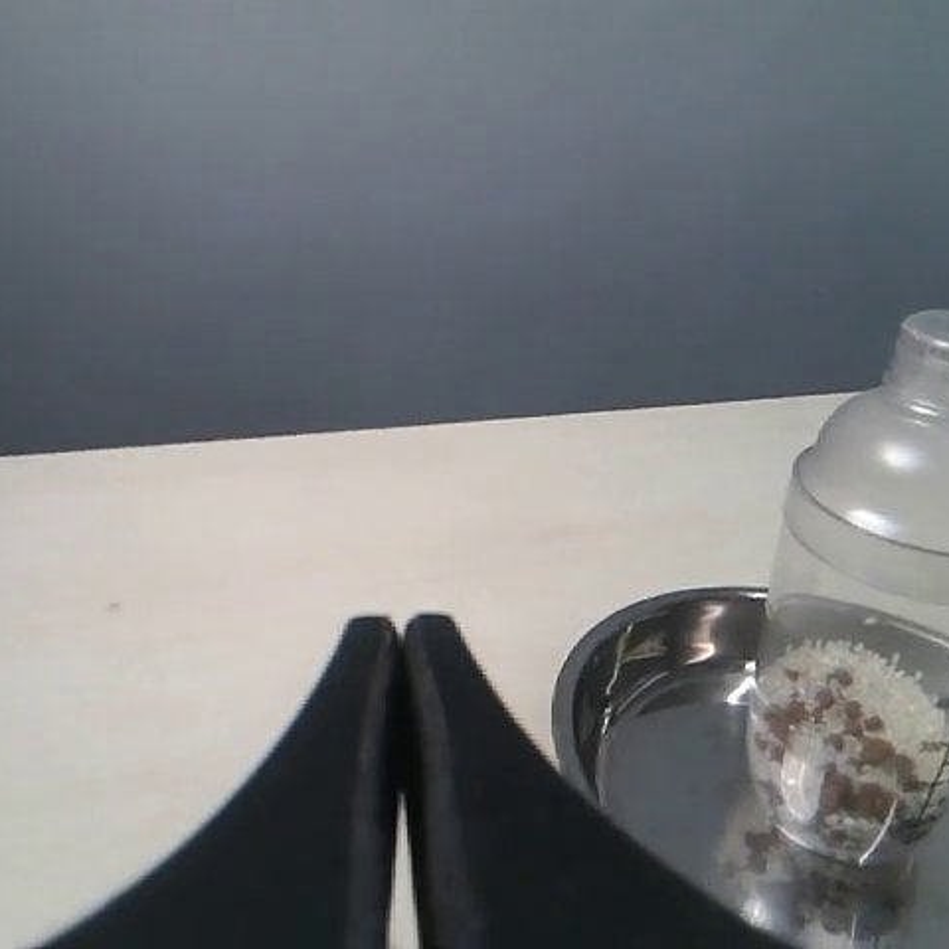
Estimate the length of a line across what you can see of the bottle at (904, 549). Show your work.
True span ≈ 21.9 cm
Edge pixels: (851, 861), (945, 312)
Apparent span = √((945 − 851)² + (861 − 312)²) = 557 px
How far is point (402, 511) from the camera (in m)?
0.639
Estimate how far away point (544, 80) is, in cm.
93.1
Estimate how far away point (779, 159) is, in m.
1.023
